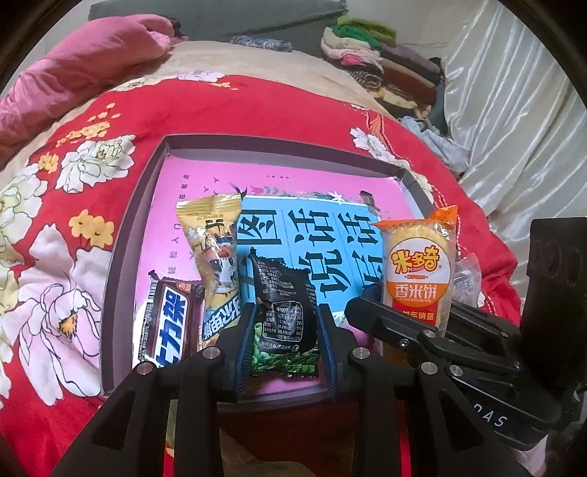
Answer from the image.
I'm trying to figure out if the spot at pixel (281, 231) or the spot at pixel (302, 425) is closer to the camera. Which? spot at pixel (302, 425)
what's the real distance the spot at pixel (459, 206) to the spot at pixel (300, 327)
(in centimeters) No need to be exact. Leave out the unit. 37
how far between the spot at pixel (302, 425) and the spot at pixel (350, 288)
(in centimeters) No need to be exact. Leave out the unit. 11
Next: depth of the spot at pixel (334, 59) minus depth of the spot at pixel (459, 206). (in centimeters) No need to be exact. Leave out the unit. 84
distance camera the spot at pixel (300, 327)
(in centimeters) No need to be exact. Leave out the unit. 11
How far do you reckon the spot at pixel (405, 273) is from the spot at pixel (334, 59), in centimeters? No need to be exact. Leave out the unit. 172
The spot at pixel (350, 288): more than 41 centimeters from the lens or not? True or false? false
